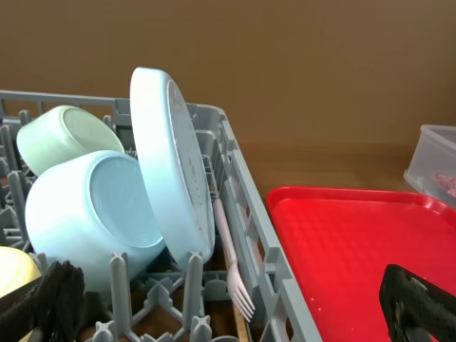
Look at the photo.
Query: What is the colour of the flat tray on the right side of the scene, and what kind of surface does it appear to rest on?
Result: The tray is red and appears to rest on a plain brown surface.
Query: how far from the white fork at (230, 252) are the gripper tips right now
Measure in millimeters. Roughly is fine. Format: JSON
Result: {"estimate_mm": 208}
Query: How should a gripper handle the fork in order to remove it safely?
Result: It should grasp the fork gently by its handle and lift it out slowly, so that the tines do not catch on anything nearby.
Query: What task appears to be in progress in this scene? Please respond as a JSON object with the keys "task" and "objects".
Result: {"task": "loading or unloading a dish rack", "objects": ["cups", "plate", "fork"]}
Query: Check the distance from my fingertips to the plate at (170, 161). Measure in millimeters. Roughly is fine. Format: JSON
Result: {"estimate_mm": 121}
